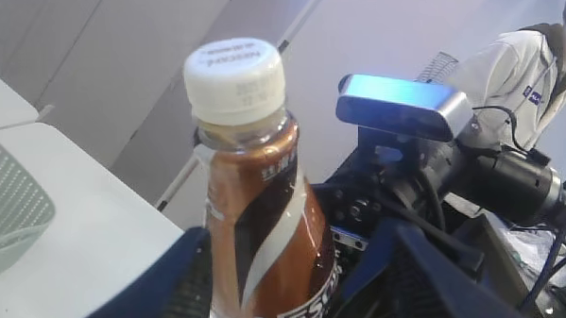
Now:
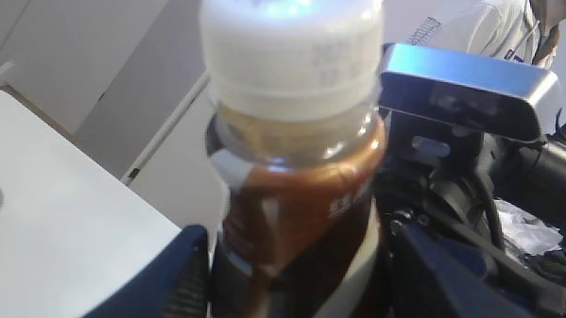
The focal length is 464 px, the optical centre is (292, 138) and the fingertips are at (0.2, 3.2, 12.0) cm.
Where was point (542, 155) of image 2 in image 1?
[498, 162]
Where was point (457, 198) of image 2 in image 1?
[405, 191]
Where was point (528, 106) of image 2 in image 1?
[439, 115]
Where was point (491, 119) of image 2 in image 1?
[418, 127]
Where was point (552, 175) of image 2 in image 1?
[508, 179]
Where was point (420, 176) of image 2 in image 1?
[372, 174]
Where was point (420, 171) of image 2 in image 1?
[374, 170]
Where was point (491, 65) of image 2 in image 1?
[414, 87]
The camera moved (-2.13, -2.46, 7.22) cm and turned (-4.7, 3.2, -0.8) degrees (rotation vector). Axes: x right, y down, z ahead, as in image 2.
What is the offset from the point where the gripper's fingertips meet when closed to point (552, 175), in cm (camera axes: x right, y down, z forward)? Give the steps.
Match in image 1: (508, 179)
Lens distortion: small
With the camera's turn undone = (508, 179) rotated by (4.7, -3.2, 0.8) degrees = (476, 143)
Parallax in x = 476 - 552 = -76 px
Pixels from centre = 476 - 292 = 184 px
Depth = (focal length * move right - pixels from centre * move ahead) / parallax = (464 * (-2.13) - 184 * 7.22) / (-76) = (-988.32 - 1328.48) / (-76) = -2316.8 / (-76) = 30.5 cm
Right of the camera ≈ 16.9 cm
Down from the camera ≈ 2.5 cm
Offset = (right, down, depth) - fingertips = (16.9, 2.5, 30.5) - (0.2, 3.2, 12.0) = (16.7, -0.7, 18.5) cm
Between the fingers? no
